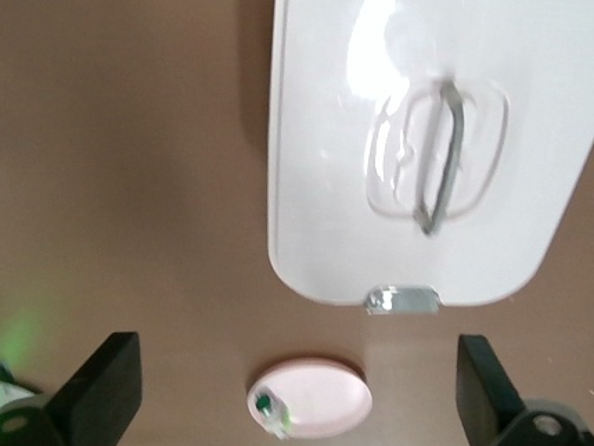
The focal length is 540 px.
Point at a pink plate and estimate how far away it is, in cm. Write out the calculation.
Location: (326, 396)
Opposite edges: (246, 400), (371, 396)
Span in pixels = √((371 − 246)² + (400 − 396)²) = 125 px
Real span ≈ 18.5 cm
Distance from the camera = focal length × real span / span in pixels = 540 × 18.5 / 125 = 79.9 cm
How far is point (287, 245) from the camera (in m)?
0.433
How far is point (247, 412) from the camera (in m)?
0.831
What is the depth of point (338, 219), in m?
0.420
